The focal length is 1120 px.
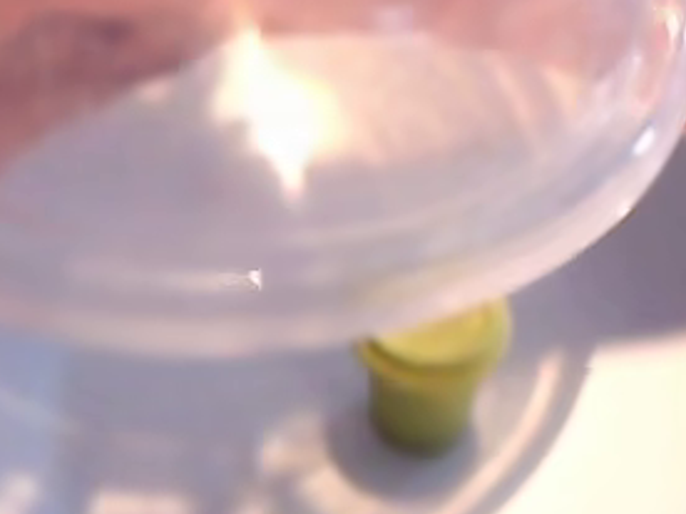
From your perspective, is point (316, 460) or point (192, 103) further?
point (316, 460)

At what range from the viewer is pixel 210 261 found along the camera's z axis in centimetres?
15.5

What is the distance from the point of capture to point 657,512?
0.216 meters

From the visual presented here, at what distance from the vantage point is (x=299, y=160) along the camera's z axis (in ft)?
0.514

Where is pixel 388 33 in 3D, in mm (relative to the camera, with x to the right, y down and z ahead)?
(7, -31, 159)

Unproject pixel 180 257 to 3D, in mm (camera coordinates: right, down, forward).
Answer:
(-22, 0, 155)

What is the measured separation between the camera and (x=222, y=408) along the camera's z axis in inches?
9.24

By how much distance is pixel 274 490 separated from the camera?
0.222 metres

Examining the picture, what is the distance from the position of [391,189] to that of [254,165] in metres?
0.020

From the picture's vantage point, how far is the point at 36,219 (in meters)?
0.155

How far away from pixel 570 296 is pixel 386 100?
0.364 ft

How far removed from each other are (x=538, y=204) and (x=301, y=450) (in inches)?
3.32

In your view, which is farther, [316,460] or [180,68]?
[316,460]

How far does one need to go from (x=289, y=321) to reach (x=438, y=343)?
2.10 inches

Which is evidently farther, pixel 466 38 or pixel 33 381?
pixel 33 381

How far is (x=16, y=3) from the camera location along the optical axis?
0.495 ft

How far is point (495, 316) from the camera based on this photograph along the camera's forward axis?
0.209 metres

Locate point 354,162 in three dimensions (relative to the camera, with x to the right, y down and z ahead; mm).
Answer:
(2, -13, 159)

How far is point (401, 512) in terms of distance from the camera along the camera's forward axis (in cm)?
21.9

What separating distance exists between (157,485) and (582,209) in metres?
0.102

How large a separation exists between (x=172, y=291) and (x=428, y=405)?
0.076 metres
